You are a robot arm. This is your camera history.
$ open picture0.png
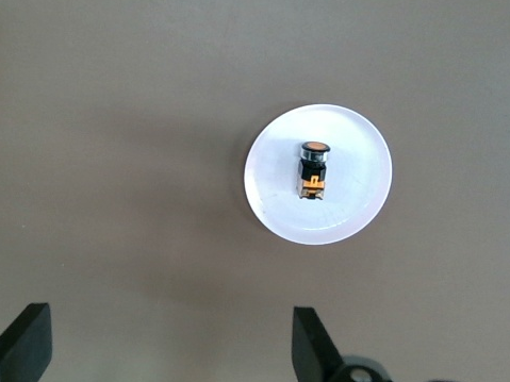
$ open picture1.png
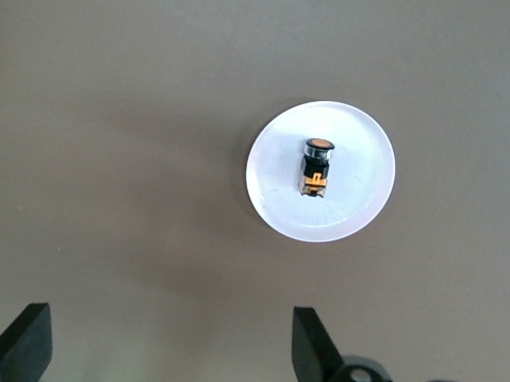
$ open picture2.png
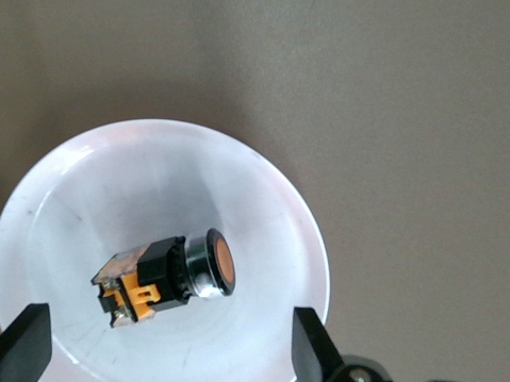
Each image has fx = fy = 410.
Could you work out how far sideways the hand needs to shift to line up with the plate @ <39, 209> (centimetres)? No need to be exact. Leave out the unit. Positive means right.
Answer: -8
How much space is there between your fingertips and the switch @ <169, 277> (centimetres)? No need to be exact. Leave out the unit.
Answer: 4
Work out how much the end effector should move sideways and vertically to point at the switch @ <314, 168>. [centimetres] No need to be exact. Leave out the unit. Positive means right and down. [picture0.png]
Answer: (15, -2)
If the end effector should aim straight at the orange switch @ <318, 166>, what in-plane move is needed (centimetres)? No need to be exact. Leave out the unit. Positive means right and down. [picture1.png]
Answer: (15, -2)
